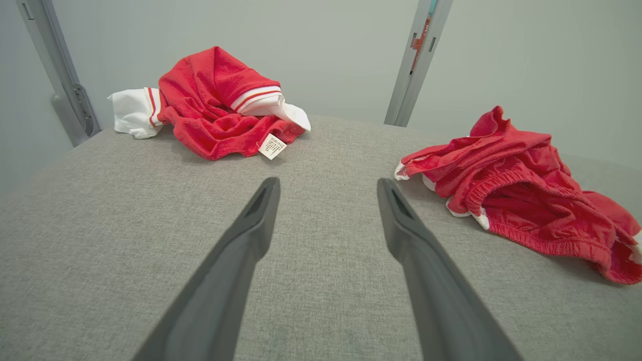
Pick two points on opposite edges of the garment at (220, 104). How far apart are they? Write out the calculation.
Physical span ≈ 20.2 cm
Endpoints: (129, 133), (279, 86)
Apparent span = √((279 − 129)² + (133 − 86)²) = 157 px
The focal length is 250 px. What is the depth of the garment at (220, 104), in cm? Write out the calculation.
Depth = focal length × physical span / apparent span = 250 × 20.2 / 157 = 32.2 cm
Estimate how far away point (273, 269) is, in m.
0.188
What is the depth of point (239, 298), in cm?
6.8
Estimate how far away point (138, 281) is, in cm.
17.0
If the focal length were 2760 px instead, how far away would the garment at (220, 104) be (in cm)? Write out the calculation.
Depth = focal length × physical span / apparent span = 2760 × 20.2 / 157 = 355.1 cm
